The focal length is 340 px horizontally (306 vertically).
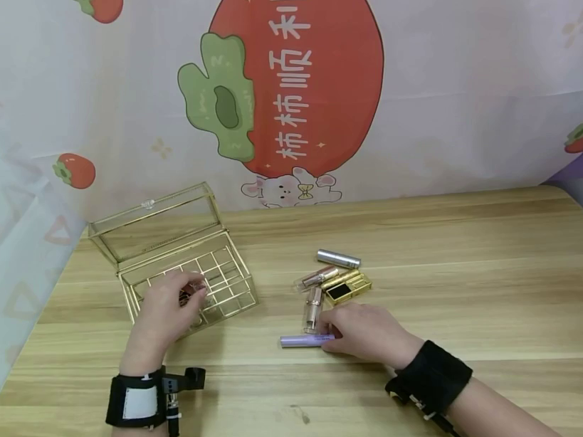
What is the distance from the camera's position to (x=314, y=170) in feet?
2.11

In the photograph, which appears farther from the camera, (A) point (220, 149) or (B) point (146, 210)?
(A) point (220, 149)

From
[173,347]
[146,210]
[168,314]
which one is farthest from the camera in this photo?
[173,347]

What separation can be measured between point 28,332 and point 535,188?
1.00 metres

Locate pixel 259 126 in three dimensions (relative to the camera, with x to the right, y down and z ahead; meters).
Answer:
(-0.058, -0.182, 0.590)

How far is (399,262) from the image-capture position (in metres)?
0.61

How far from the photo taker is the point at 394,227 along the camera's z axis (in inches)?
26.41

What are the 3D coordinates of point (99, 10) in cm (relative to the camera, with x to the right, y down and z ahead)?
(-23.9, -29.0, 38.4)

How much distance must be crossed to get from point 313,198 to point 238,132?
0.24m

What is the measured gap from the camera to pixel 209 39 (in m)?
0.44

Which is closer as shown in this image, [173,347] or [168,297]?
[168,297]

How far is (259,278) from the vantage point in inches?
23.60

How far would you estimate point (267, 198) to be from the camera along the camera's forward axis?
0.71m

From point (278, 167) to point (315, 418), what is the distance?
1.469 ft

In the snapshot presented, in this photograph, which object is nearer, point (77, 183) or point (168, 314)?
point (168, 314)

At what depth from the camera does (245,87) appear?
493 mm

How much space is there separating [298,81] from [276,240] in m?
0.32

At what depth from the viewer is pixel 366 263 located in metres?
0.61

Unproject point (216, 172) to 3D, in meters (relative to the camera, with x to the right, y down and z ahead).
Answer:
(-0.143, -0.099, 0.630)

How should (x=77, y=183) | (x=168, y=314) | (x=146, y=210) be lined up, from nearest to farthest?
(x=168, y=314), (x=146, y=210), (x=77, y=183)

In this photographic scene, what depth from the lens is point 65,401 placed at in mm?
466

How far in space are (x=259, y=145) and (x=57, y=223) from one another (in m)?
0.47

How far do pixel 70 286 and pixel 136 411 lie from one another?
367 mm
